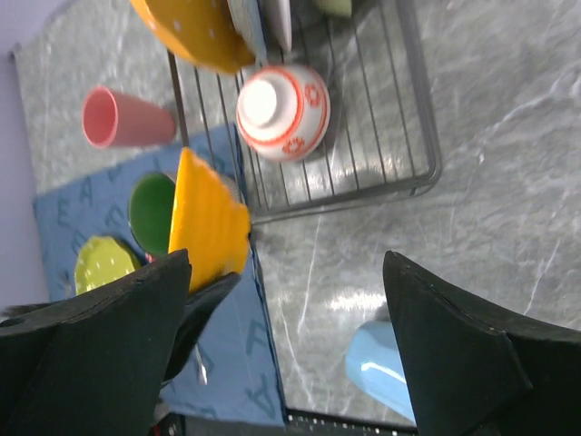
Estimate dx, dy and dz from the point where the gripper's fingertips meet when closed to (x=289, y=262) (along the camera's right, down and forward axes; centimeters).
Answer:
(-0.5, 4.1, 31.2)

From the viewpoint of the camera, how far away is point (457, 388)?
0.080 metres

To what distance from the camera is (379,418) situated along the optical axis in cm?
41.8

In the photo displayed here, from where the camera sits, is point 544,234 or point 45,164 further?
point 45,164

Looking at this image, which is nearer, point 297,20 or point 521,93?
point 521,93

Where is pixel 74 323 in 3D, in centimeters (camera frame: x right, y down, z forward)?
(-4.7, 2.3, 7.5)

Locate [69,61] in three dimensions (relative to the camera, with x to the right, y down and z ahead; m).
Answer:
(-0.430, -0.292, 0.666)

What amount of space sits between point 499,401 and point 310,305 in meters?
0.396

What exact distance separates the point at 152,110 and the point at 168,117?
31 mm

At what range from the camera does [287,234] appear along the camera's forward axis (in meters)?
0.460

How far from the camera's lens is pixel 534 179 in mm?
325

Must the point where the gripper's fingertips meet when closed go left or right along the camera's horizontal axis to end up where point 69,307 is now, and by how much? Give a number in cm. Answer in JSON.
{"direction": "left", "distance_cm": 5.1}

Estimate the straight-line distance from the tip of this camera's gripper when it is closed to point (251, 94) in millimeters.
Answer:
267

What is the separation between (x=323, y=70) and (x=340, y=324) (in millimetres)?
304

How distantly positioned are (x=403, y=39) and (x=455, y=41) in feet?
0.170

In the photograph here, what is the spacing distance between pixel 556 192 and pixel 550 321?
0.391 ft

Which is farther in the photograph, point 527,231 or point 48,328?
point 527,231

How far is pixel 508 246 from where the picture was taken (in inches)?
13.34

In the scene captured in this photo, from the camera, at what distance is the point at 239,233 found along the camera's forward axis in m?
0.247

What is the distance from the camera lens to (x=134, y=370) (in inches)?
3.97

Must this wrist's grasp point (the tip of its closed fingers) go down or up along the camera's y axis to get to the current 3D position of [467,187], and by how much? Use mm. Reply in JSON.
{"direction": "up", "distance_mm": 47}

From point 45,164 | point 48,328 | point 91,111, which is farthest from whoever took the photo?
point 45,164

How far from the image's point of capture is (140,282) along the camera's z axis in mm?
106

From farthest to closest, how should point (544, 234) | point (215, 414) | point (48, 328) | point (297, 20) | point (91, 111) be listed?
point (215, 414)
point (91, 111)
point (297, 20)
point (544, 234)
point (48, 328)

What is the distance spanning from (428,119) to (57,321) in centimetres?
36.5

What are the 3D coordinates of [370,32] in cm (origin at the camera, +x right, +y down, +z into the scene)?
(8.0, -20.1, 38.8)

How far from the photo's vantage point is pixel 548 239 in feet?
1.059
